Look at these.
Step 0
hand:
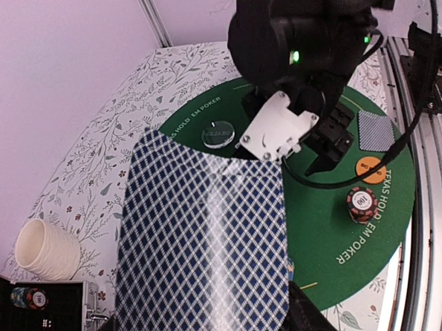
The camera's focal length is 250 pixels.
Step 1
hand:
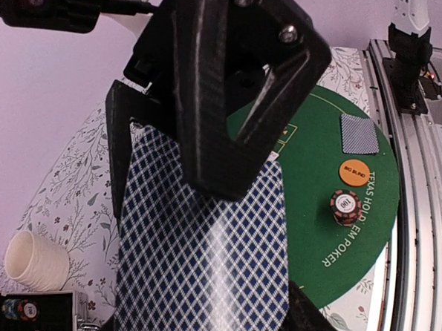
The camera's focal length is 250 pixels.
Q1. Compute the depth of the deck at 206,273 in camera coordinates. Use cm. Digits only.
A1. 7.5

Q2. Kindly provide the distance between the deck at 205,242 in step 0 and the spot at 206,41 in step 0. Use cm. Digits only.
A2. 84.1

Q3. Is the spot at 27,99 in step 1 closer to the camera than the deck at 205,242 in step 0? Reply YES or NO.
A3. NO

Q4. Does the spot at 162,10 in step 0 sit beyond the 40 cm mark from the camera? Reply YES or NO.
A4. YES

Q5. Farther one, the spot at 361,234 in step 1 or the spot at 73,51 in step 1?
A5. spot at 73,51 in step 1

